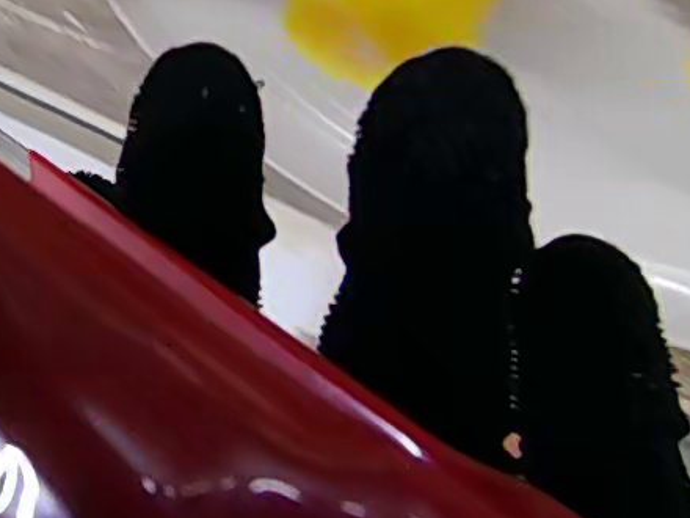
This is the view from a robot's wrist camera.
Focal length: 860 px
Does point [93, 8] fall at a range of less than 40 centimetres from the camera? Answer yes or no.
Yes
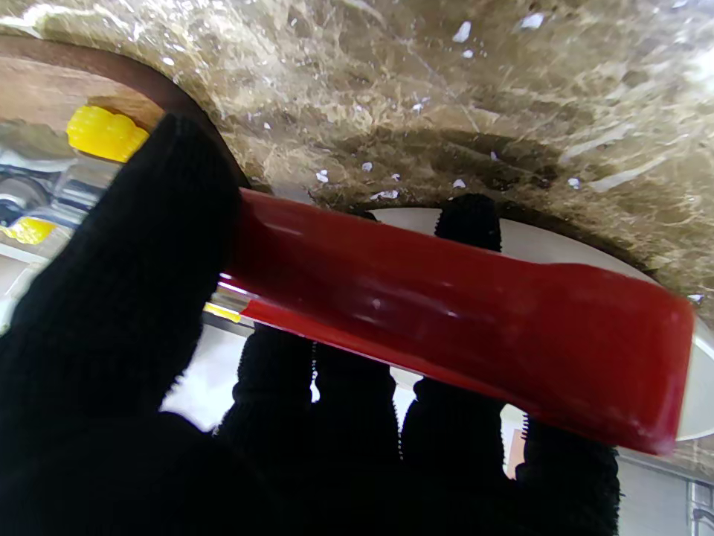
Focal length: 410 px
Does point [282, 27] fall at a range of less than 20 centimetres from the camera? Answer yes or no.
Yes
